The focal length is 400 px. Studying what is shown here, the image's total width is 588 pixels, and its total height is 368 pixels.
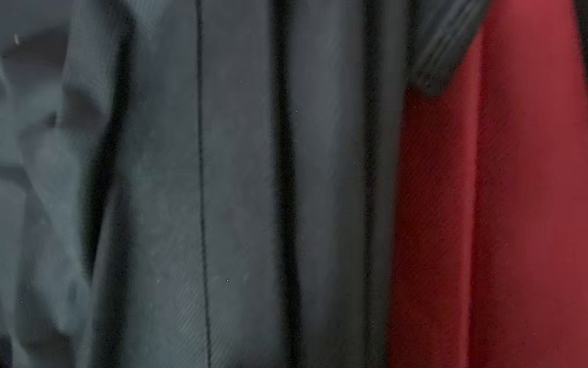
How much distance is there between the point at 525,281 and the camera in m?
0.084

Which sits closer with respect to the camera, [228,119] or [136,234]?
[228,119]

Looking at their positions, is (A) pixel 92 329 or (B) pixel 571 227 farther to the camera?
(A) pixel 92 329

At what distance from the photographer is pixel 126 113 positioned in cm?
10.8

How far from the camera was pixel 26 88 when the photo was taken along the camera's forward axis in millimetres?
133

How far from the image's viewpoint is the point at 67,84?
111 millimetres

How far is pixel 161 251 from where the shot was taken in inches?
3.99

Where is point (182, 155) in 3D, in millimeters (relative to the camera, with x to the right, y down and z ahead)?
(-25, -6, 95)

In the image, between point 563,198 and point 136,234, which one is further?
point 136,234

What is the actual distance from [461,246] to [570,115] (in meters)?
0.036

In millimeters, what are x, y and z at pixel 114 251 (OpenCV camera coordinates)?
(-47, 17, 111)

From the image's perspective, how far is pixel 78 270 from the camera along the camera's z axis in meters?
0.122

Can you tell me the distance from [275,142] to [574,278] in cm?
7.0

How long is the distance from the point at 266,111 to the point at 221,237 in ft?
0.092

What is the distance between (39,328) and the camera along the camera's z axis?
0.448 ft

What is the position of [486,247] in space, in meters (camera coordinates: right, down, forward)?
(0.045, 0.014, 0.088)

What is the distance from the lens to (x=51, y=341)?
0.135 meters

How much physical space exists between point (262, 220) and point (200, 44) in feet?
0.124

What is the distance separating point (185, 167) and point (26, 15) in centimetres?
9.8

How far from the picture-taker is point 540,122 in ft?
0.273

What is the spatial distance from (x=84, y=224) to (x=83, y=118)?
0.027 meters
